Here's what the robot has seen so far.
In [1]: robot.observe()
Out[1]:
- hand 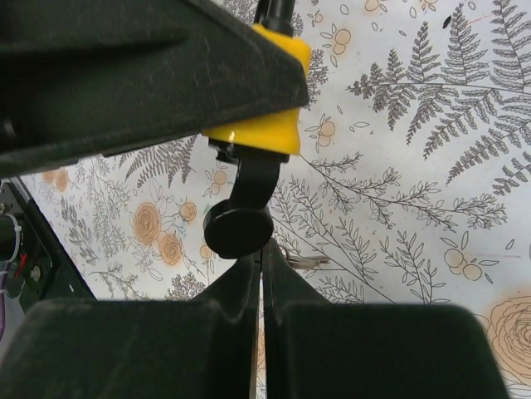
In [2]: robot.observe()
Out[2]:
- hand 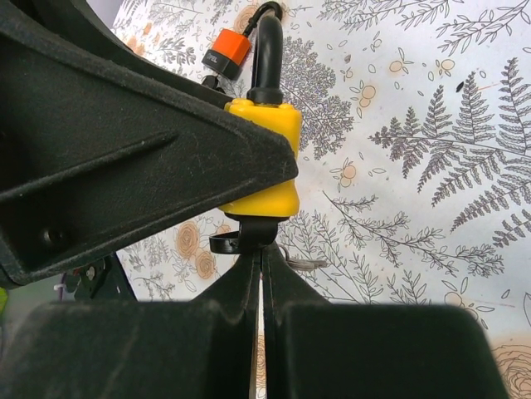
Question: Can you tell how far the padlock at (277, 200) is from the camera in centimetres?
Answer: About 10.2 centimetres from the camera.

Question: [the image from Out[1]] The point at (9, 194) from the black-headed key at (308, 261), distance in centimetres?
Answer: Around 48.0 centimetres.

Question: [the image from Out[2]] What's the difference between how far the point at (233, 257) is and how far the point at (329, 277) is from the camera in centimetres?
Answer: Approximately 6.5 centimetres.

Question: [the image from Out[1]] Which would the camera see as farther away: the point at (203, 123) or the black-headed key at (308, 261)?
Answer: The black-headed key at (308, 261) is further away.

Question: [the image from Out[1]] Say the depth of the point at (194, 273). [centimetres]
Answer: That's 27.1 centimetres.

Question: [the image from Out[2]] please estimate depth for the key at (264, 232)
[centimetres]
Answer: 10.7 centimetres.

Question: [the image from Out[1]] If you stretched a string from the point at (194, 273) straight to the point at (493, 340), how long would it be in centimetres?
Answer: 20.6 centimetres

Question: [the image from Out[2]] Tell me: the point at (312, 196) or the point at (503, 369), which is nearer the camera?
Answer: That's the point at (503, 369).

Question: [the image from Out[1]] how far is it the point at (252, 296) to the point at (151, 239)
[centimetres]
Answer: roughly 24.3 centimetres

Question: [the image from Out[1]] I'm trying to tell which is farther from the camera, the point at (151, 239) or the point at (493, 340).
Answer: The more distant is the point at (151, 239).

